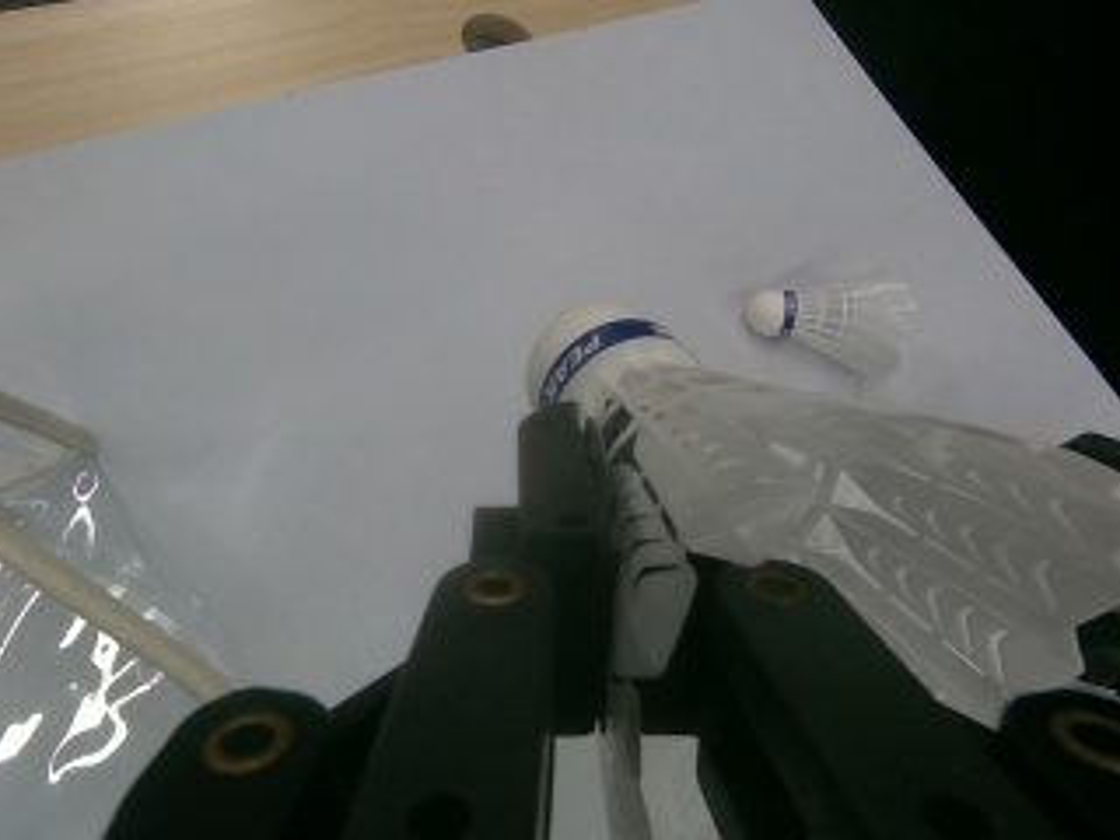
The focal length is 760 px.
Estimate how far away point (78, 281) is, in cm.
32.5
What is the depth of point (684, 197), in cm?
45.1
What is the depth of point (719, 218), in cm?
45.3
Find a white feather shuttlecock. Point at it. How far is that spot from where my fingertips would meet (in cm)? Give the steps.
Where the fingertips would meet: pixel (583, 471), depth ≈ 11.4 cm
White feather shuttlecock: pixel (845, 320), depth ≈ 40.4 cm
Ahead = object depth − fingertip depth = 40.4 − 11.4 = 29.0 cm
Right of the fingertips ≈ 16.5 cm
Down from the fingertips ≈ -6.1 cm
Total distance = √(ahead² + right² + down²) = √(29.0² + 16.5² + (-6.1)²) = 33.9 cm
